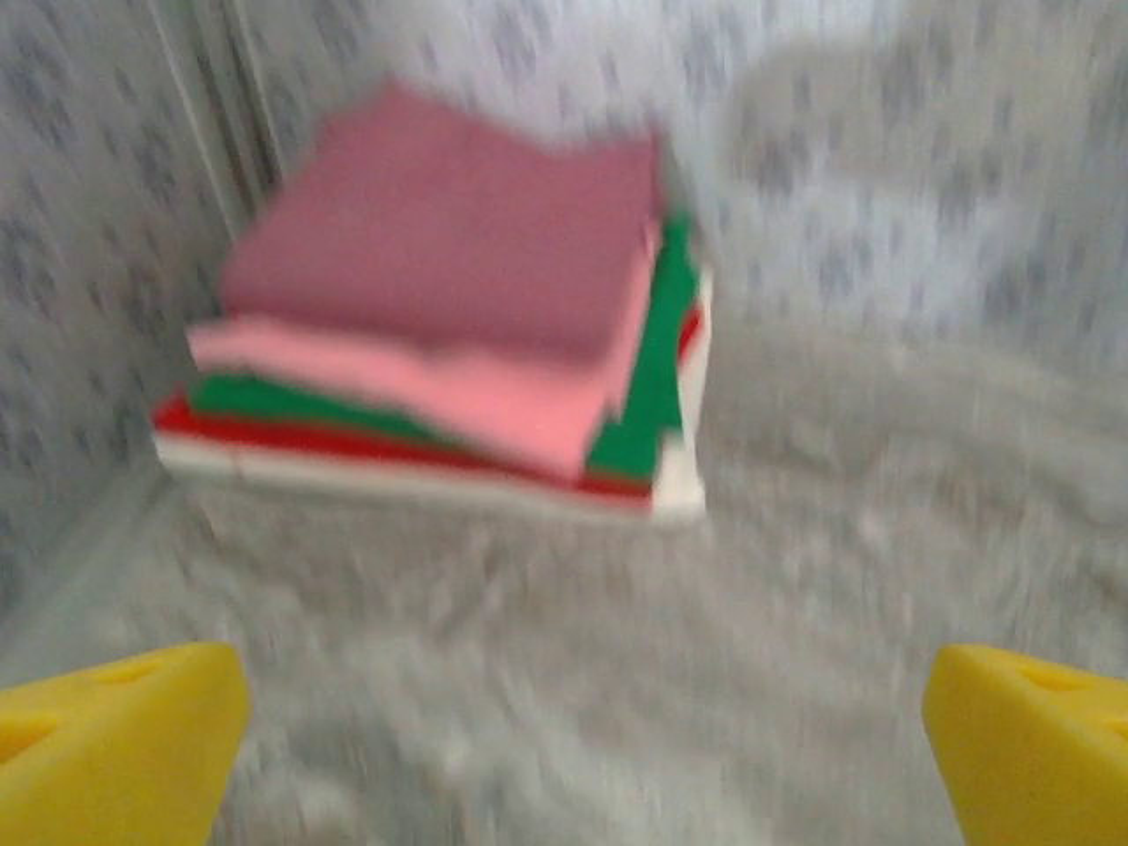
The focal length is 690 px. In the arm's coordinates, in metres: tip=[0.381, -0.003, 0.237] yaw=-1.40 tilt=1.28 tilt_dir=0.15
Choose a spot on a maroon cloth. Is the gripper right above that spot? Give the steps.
Maroon cloth: at (429, 228)
Where the gripper would land: below the image
Offset right in the image ≈ -0.078 m
Offset up in the image ≈ 0.316 m
Image right, in the arm's axes = (cos(yaw), sin(yaw)) = (cos(-1.40), sin(-1.40)) = (0.170, -0.985)
Image up, in the arm's axes = (-sin(yaw), cos(yaw)) = (0.985, 0.170)
Move = offset right × image right + offset up × image up = -0.078 × (0.170, -0.985) + 0.316 × (0.985, 0.170) = (0.298, 0.131) m
Goal = tip + move = (0.381, -0.003) + (0.298, 0.131) = (0.679, 0.128) m
Length of the move = √(0.298² + 0.131²) = 0.326 m
Lined up (within 0.02 m)? 0.326 ≥ 0.02, so no
